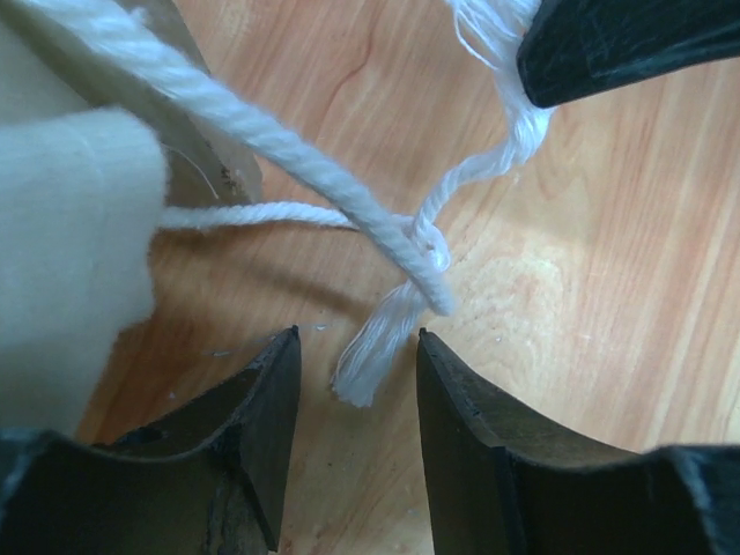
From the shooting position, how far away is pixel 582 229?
161 millimetres

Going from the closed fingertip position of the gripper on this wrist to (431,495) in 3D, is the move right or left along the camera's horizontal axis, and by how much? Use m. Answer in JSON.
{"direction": "right", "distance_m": 0.018}

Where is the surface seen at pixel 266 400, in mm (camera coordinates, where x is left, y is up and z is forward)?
(19, -23, 93)

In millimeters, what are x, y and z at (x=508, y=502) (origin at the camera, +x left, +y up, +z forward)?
(-17, -27, 60)

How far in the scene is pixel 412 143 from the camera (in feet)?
0.532

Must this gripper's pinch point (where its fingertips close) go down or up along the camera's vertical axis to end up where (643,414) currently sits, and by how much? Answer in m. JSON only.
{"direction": "down", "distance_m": 0.023}

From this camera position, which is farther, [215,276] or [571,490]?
[215,276]

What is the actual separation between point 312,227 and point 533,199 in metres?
0.071

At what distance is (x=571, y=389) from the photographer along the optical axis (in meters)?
0.154

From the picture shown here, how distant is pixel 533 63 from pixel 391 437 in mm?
108

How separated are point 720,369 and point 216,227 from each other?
6.48 inches

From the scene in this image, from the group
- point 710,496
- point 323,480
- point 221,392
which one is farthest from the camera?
point 323,480

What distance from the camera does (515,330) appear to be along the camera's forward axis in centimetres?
15.6

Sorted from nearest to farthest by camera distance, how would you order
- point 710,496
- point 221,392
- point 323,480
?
point 710,496, point 221,392, point 323,480

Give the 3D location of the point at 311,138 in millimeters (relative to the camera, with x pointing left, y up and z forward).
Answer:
(19, 45, 161)

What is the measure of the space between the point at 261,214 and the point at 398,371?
64 mm

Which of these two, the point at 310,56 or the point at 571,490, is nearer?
the point at 571,490

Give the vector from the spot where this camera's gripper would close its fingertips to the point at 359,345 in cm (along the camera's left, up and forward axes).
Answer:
(0.0, -0.2, 0.4)

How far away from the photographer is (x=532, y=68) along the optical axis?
92 mm

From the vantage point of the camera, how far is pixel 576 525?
4.9 centimetres

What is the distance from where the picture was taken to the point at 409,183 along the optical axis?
16.1 centimetres

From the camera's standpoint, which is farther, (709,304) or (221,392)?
(709,304)

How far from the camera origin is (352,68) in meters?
0.165

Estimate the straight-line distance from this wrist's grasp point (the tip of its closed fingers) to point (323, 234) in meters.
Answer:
0.035

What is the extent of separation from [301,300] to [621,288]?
101 millimetres

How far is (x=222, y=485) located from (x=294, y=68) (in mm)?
138

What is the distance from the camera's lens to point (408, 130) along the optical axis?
0.534ft
